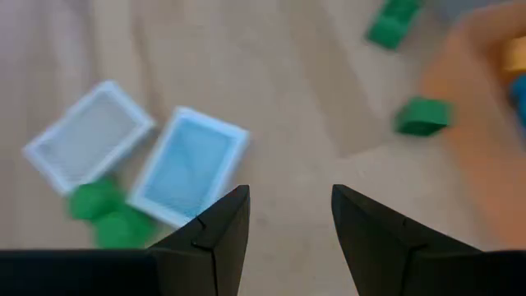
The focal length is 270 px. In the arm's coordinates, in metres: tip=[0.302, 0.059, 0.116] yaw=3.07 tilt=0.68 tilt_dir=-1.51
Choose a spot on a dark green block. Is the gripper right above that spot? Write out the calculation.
Dark green block: at (424, 116)
Where the gripper would land: (292, 216)
Offset right in the image ~ 0.105 m
Offset up in the image ~ 0.073 m
Image right, in the arm's axes = (cos(yaw), sin(yaw)) = (cos(3.07), sin(3.07)) = (-0.997, 0.072)
Image up, in the arm's axes = (-sin(yaw), cos(yaw)) = (-0.072, -0.997)
Move = offset right * image right + offset up * image up = 0.105 * (-0.997, 0.072) + 0.073 * (-0.072, -0.997) = (-0.110, -0.065) m
Goal = tip + move = (0.302, 0.059) + (-0.110, -0.065) = (0.192, -0.006) m
Length of the move = sqrt((-0.110)**2 + (-0.065)**2) = 0.128 m
Lined up (within 0.02 m)? 0.128 >= 0.02, so no
